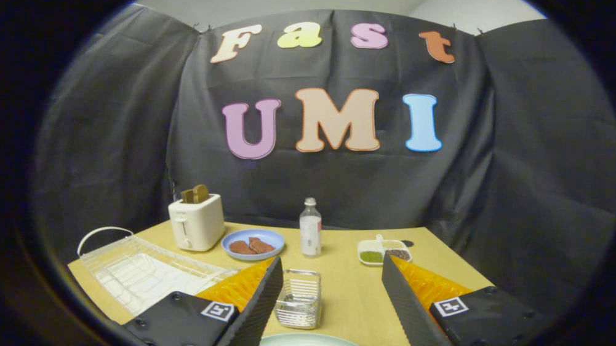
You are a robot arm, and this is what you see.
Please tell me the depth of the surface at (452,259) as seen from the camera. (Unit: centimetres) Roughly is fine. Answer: about 41 centimetres
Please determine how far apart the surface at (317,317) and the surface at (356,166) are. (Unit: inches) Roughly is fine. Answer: about 27 inches
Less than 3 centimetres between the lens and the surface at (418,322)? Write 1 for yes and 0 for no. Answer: 0
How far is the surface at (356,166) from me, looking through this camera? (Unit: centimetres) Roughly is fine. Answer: about 83 centimetres
